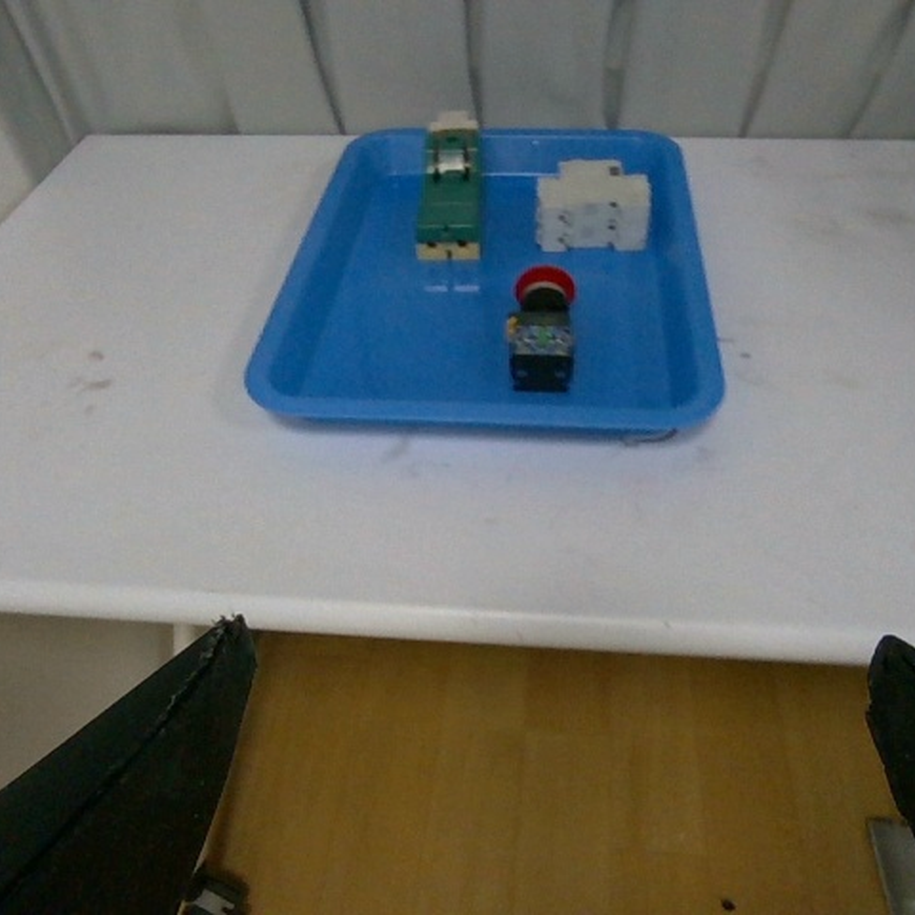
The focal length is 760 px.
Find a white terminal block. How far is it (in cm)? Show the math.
Location: (589, 208)
Endpoints: (538, 205), (649, 205)
Apparent size = 649 - 538 = 111 px
Real size ≈ 7.6 cm
Distance from the camera = focal length × real size / apparent size = 760 × 7.6 / 111 = 52.0 cm
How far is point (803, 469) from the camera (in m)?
0.409
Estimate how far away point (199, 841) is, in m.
0.088
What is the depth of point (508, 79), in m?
0.629
